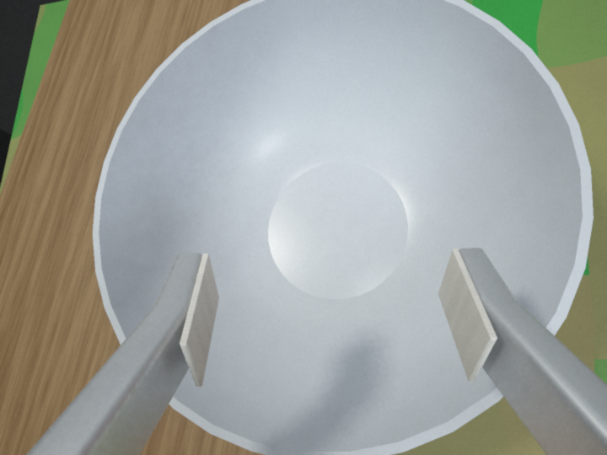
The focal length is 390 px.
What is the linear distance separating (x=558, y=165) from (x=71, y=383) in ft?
0.888

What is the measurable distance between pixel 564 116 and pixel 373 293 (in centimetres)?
11.1

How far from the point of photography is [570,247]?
127mm

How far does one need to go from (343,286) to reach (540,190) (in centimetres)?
10.0

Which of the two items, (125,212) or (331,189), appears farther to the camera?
(331,189)

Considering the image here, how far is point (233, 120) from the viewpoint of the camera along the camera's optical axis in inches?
8.40

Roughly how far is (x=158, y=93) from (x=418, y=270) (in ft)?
0.494

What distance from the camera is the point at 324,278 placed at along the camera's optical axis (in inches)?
8.22

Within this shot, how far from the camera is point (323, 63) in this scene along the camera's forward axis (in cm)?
20.2

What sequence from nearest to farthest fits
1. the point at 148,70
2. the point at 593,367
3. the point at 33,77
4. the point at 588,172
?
the point at 588,172 < the point at 593,367 < the point at 148,70 < the point at 33,77

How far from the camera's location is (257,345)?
0.187 m

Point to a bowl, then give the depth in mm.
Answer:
(342, 211), 215 mm

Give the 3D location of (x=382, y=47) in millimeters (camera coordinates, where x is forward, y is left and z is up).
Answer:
(188, -38, 86)

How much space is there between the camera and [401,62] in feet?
0.618

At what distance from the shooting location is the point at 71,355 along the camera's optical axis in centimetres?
23.7

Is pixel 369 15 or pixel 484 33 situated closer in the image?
pixel 484 33

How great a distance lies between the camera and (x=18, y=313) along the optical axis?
0.831 ft

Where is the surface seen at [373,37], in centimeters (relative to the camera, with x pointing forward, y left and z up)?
(18.6, -3.3, 8.9)
